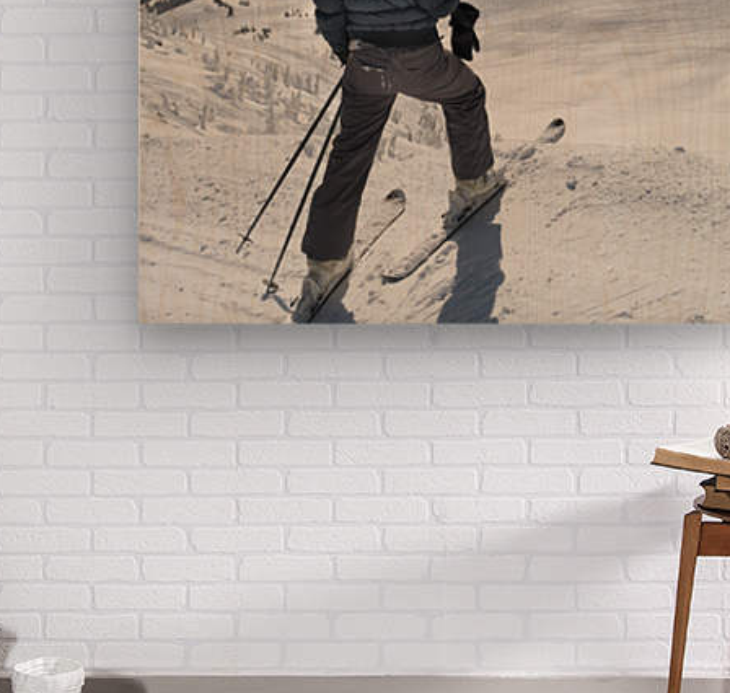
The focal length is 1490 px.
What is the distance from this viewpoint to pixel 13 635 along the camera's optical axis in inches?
136

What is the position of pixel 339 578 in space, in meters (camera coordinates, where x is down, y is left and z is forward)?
(0.53, 0.06, 3.46)

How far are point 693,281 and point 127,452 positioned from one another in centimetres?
134

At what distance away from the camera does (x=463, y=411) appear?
3.43m

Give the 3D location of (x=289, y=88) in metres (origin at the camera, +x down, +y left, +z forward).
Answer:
(-0.58, 0.17, 3.31)

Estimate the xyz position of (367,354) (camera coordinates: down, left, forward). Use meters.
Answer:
(0.02, -0.01, 3.43)

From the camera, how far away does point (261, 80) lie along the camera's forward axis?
10.9 ft

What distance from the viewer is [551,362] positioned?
3.43 meters

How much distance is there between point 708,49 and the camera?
3.30 m

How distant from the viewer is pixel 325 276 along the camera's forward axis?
3.35 meters

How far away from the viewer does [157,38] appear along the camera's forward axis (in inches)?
130

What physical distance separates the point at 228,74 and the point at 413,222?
1.74 ft

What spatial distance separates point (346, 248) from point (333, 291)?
100 millimetres

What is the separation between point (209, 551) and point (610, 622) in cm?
93

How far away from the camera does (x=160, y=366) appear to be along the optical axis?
344 centimetres

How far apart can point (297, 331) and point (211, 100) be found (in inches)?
22.3

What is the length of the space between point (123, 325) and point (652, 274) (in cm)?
121

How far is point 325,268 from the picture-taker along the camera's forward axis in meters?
3.34
